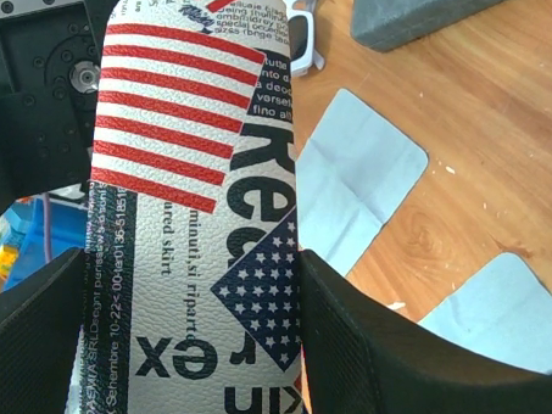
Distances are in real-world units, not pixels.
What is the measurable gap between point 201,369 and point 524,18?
0.34 metres

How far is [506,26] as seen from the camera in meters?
0.36

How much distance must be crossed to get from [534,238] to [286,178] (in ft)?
0.77

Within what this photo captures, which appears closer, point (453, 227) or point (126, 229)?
point (126, 229)

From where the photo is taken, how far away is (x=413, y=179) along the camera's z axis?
1.301 feet

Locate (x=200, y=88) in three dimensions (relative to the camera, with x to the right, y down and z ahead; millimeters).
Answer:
(-18, -29, 125)

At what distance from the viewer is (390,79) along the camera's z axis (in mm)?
440

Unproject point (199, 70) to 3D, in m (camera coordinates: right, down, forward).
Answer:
(-0.019, -0.033, 0.125)

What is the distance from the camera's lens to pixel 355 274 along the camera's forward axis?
1.381 feet

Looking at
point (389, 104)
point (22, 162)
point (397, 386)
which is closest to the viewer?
point (397, 386)

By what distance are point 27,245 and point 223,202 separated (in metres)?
0.95

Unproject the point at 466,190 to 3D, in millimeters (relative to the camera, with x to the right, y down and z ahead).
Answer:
(123, -11, 360)

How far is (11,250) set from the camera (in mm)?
966

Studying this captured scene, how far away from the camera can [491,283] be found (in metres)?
0.33

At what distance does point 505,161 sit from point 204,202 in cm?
27.1

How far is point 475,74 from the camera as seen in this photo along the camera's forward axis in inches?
14.73

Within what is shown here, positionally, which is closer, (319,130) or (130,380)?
(130,380)

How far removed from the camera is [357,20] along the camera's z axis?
1.433ft

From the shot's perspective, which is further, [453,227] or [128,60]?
[453,227]

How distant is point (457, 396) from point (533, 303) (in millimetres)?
291

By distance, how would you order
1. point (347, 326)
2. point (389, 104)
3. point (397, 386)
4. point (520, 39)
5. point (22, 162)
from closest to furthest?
point (397, 386), point (347, 326), point (22, 162), point (520, 39), point (389, 104)

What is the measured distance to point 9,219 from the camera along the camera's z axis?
0.97m

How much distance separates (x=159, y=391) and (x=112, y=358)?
0.01 metres
